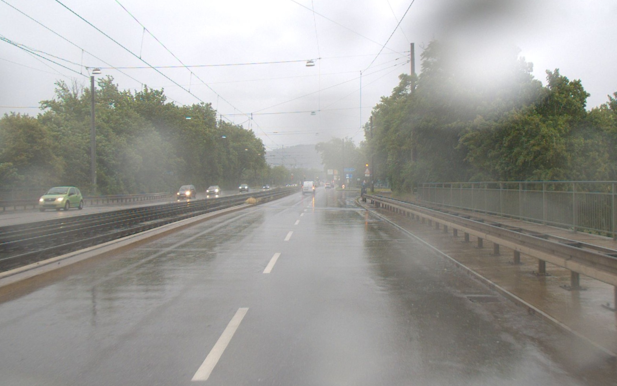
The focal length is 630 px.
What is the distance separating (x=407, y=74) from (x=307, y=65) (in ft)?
28.8

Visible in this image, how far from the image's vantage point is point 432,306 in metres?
7.95

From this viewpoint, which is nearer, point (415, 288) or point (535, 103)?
point (415, 288)

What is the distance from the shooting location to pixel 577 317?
22.3 ft

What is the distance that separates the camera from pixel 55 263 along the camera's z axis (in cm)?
1127

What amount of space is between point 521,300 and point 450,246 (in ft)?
19.4

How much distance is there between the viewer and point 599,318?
21.9 ft

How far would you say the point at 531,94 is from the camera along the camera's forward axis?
3875cm

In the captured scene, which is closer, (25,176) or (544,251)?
(544,251)

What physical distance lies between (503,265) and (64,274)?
7479 mm

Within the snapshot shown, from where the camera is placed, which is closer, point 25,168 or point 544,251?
point 544,251

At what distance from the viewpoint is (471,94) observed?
39235 mm

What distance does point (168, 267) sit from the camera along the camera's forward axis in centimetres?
1150

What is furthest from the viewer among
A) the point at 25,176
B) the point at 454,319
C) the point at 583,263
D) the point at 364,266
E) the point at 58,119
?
the point at 58,119

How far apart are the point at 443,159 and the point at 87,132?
4223 centimetres

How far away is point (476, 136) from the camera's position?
120ft

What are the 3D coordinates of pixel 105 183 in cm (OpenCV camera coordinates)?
(-2171, -95, 6904)

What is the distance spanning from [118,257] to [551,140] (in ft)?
92.6

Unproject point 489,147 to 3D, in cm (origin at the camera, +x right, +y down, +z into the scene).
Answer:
(1054, -251, 3644)

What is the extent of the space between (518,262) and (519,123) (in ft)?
84.7

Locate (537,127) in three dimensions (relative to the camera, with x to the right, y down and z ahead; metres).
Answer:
(13.02, -3.55, 35.39)

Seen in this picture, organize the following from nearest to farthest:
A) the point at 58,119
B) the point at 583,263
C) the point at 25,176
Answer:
1. the point at 583,263
2. the point at 25,176
3. the point at 58,119

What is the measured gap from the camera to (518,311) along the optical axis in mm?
7551
